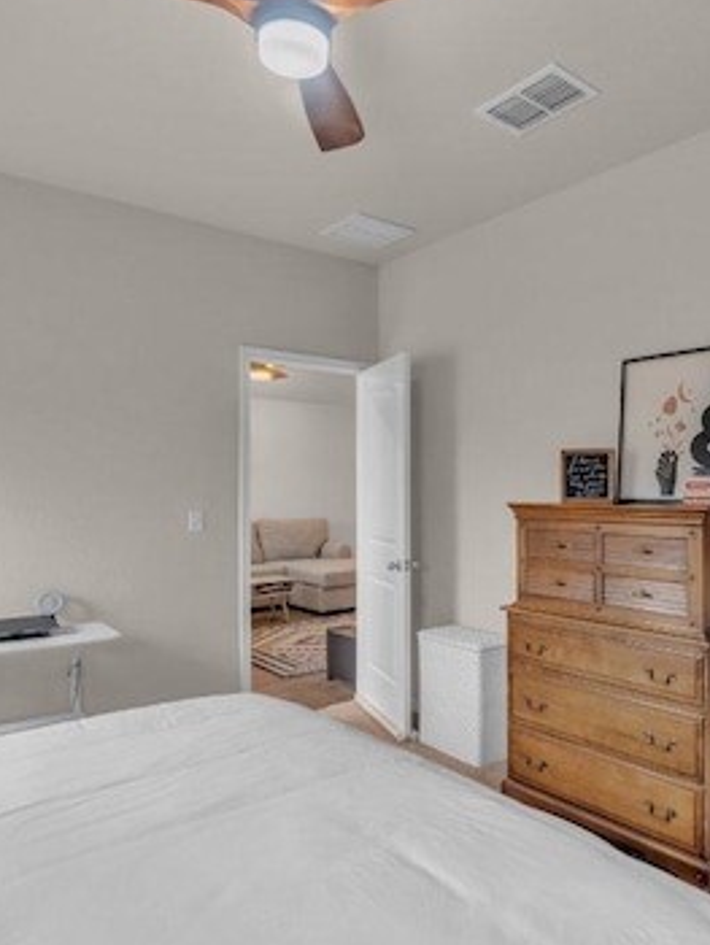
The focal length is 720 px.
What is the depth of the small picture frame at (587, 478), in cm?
331.8
